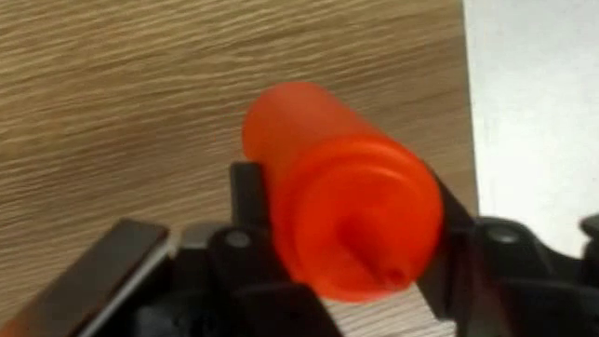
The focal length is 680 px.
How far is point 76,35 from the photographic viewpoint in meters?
0.323

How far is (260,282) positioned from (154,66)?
252 millimetres

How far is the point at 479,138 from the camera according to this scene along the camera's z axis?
4.076ft

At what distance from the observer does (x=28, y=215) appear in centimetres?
33.8

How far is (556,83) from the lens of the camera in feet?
4.119

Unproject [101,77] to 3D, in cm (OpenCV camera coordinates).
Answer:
(-9.9, -4.5, 33.2)

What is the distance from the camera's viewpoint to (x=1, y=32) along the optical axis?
0.309m

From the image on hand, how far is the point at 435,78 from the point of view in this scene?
0.398 m

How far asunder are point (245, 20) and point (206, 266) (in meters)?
0.248

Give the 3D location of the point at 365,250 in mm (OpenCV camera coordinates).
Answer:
(13, 17, 143)

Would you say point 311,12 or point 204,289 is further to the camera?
point 311,12

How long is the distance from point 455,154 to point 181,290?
0.319 metres

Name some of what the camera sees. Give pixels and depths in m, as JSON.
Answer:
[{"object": "floor", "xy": [596, 59], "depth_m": 1.266}]

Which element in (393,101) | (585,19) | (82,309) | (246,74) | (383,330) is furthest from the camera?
(585,19)

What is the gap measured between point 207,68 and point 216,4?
33 mm

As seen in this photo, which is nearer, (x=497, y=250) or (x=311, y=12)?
(x=497, y=250)

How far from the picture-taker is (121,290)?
0.107 meters

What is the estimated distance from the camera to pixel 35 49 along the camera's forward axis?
31.7cm
